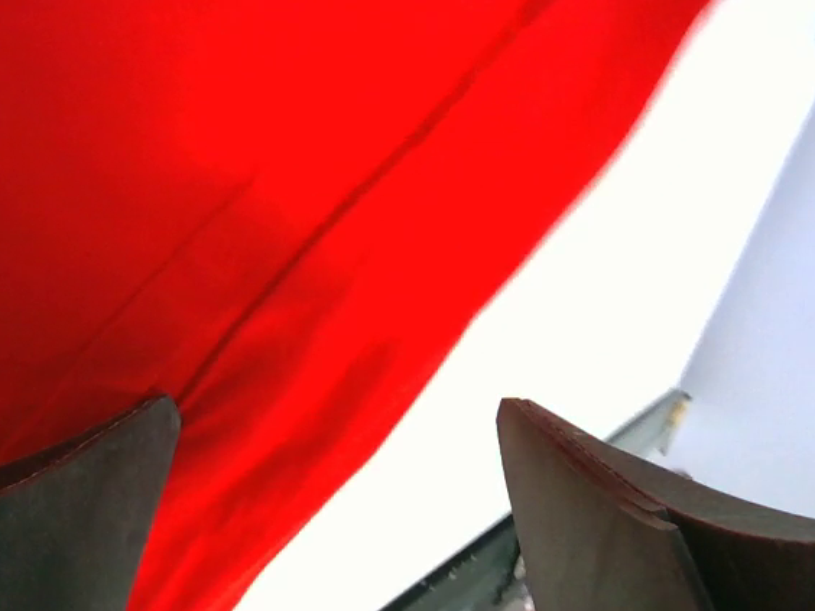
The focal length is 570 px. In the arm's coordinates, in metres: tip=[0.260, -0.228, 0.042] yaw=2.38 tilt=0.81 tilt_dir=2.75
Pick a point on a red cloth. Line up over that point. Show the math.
Red cloth: at (243, 201)
Going straight down, the gripper lands at: (275, 369)
Offset right in the picture ≈ -0.001 m
Offset up in the picture ≈ 0.050 m
Picture right, in the arm's axes = (cos(yaw), sin(yaw)) = (cos(2.38), sin(2.38)) = (-0.724, 0.690)
Picture up, in the arm's axes = (-sin(yaw), cos(yaw)) = (-0.690, -0.724)
Move = offset right · picture right + offset up · picture up = -0.001 · (-0.724, 0.690) + 0.050 · (-0.690, -0.724) = (-0.034, -0.037) m
New position = tip + move = (0.260, -0.228) + (-0.034, -0.037) = (0.226, -0.265) m
Distance to move = √((-0.034)² + (-0.037)²) = 0.050 m
Lined up before the move (within 0.02 m)? 0.050 ≥ 0.02, so no
